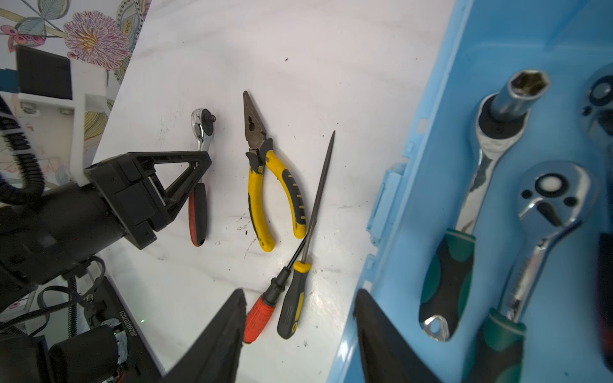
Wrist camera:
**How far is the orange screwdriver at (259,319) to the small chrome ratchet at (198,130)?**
19.9 cm.

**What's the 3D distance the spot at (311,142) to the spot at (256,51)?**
12.9 cm.

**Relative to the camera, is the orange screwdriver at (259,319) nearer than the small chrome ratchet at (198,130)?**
Yes.

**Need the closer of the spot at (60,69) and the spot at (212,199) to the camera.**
The spot at (60,69).

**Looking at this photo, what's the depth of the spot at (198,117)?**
24.8 cm.

